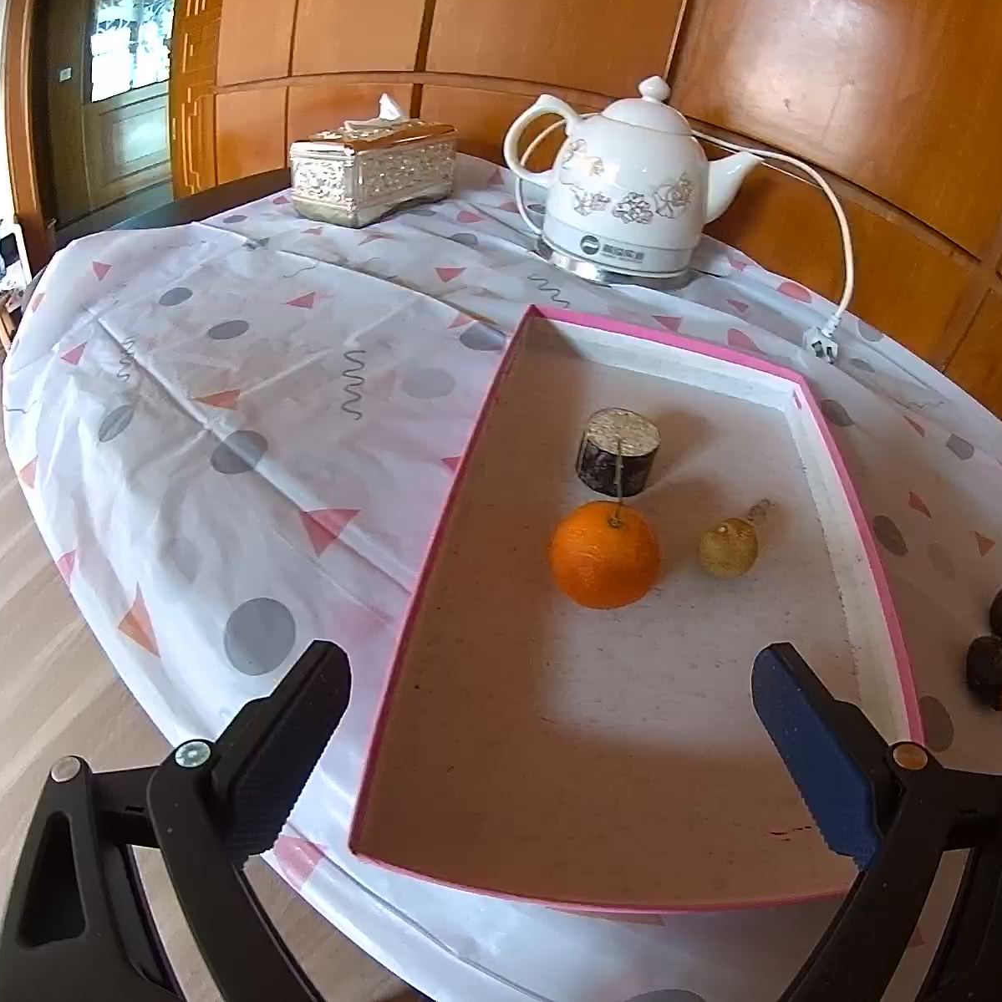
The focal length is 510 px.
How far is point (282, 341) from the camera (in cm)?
29.2
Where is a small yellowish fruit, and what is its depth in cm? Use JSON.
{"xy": [728, 550], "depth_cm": 19.9}
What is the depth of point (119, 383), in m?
0.238
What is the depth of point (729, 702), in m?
0.174
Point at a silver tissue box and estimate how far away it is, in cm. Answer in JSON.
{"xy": [375, 170], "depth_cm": 42.6}
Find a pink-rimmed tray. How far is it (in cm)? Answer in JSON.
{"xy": [476, 454], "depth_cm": 21.9}
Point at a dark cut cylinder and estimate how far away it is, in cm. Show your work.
Position in the image: (619, 450)
Opposite edges: (580, 441), (653, 464)
Span in pixels = sqrt((653 - 580)^2 + (464 - 441)^2) = 77 px
Real span ≈ 3.4 cm
Distance = focal length * real span / span in pixels = 510 * 3.4 / 77 = 22.5 cm
